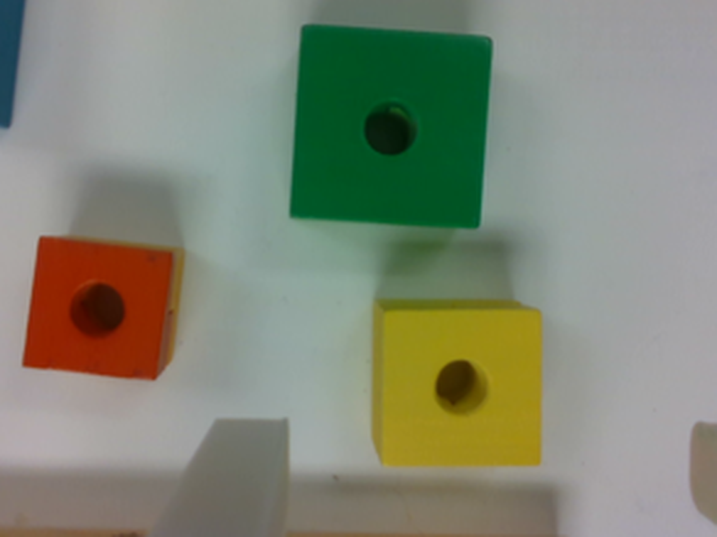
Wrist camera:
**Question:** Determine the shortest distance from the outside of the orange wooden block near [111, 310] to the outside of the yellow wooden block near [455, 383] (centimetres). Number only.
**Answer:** 6.3

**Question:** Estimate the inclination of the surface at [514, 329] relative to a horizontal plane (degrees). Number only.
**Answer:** 1

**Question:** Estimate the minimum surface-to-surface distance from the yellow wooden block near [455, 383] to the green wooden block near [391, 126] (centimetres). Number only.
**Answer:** 2.5

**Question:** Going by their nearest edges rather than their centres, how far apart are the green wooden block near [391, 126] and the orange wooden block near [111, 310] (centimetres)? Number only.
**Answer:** 3.7

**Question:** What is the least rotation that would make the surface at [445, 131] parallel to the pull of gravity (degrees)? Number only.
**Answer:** 89

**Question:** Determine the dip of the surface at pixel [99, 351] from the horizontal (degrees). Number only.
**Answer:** 0

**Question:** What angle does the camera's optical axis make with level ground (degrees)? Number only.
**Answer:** 84

